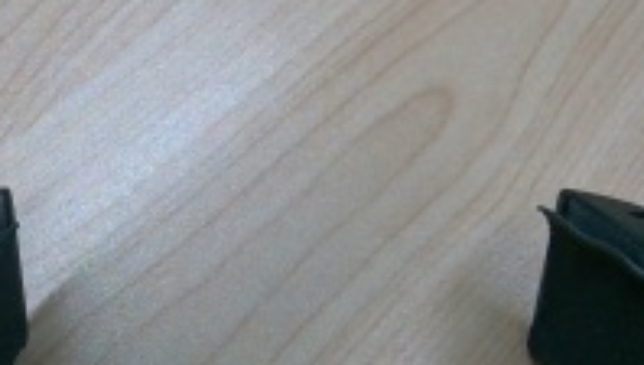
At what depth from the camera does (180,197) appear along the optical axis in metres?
0.109

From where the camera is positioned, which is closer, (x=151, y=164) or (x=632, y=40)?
(x=151, y=164)

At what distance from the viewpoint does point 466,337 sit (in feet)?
0.339

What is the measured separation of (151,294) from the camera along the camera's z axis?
10.0 centimetres

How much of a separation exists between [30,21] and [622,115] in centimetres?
10.4

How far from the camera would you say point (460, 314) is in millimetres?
105

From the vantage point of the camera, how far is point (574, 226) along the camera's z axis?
89 millimetres

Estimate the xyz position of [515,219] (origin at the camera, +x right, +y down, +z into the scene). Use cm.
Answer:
(3.0, 0.6, 11.5)

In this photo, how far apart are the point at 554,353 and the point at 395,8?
68 mm

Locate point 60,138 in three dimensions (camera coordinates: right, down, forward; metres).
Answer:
(-0.043, -0.007, 0.112)

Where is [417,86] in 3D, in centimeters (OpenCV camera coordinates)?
(1.6, -1.6, 12.6)

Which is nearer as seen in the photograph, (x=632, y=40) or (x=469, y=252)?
(x=469, y=252)

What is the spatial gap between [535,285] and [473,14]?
0.174ft

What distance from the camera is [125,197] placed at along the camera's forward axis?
108 mm

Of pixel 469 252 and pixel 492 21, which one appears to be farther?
pixel 492 21

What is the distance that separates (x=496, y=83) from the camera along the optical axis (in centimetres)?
12.8

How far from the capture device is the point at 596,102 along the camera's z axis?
0.129 metres

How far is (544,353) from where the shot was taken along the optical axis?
0.101 meters

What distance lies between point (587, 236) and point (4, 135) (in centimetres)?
8.7

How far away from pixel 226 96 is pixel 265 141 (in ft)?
0.036
